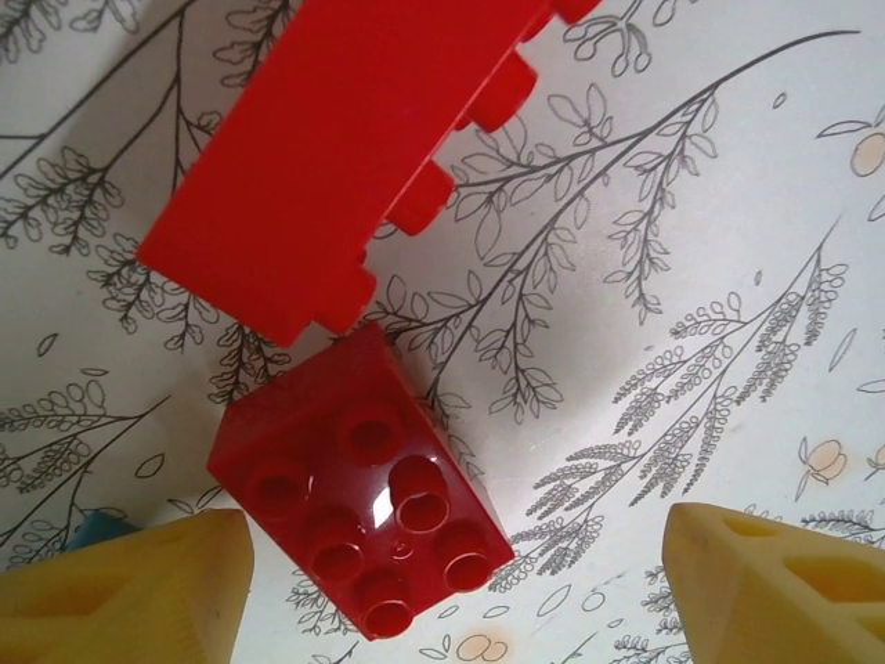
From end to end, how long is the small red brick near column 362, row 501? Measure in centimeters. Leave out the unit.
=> 5.0
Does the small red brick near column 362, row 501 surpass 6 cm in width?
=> No.
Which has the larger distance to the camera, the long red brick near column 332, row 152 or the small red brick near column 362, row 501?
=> small red brick
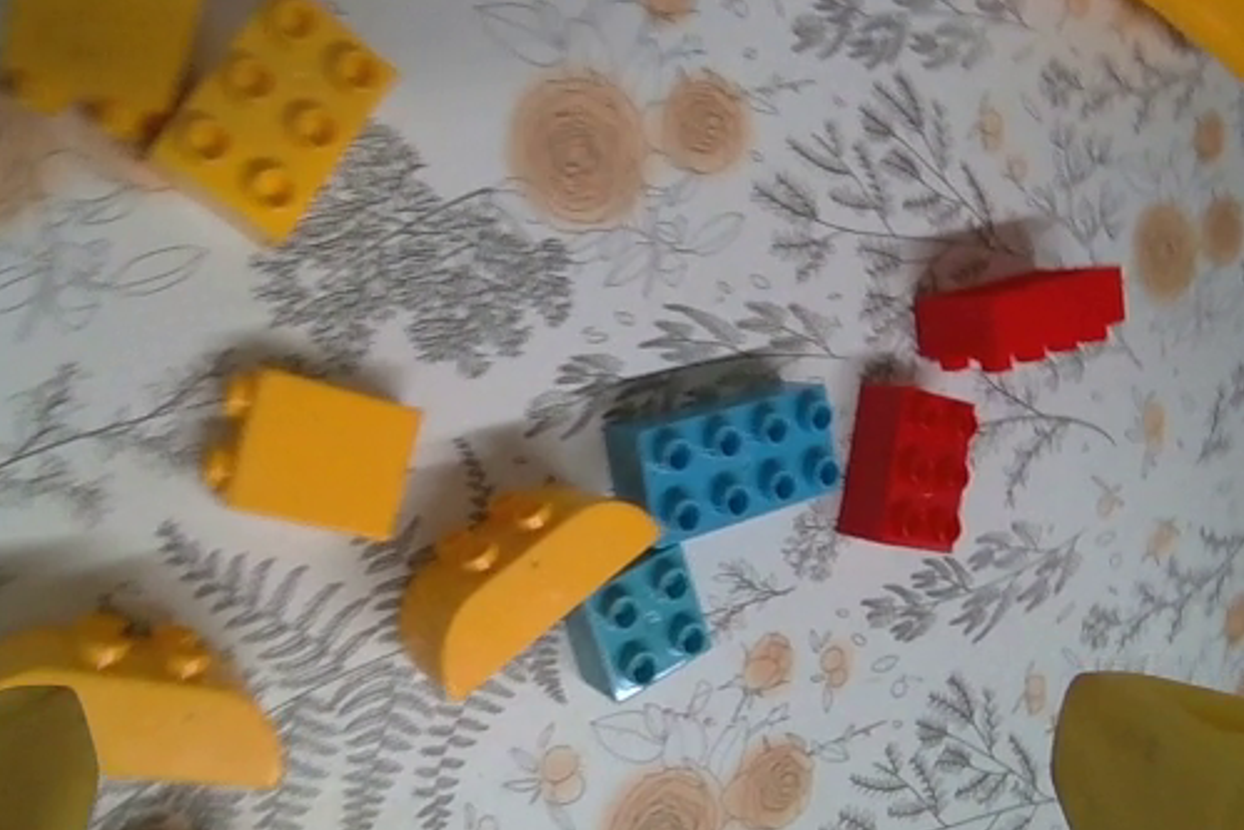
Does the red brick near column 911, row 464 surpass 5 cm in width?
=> No.
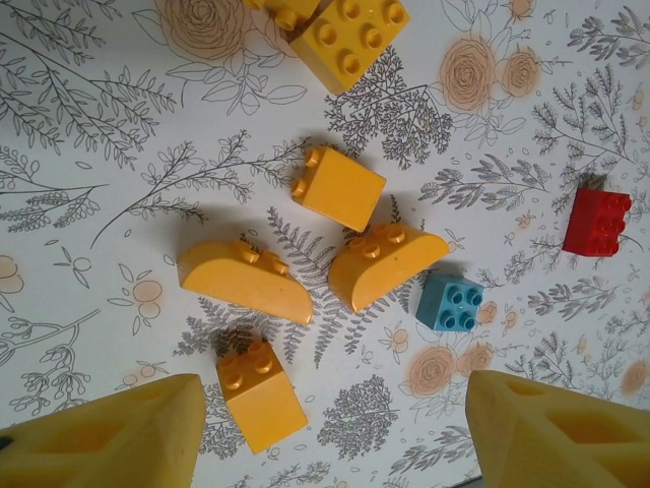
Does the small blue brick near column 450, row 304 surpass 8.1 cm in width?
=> No.
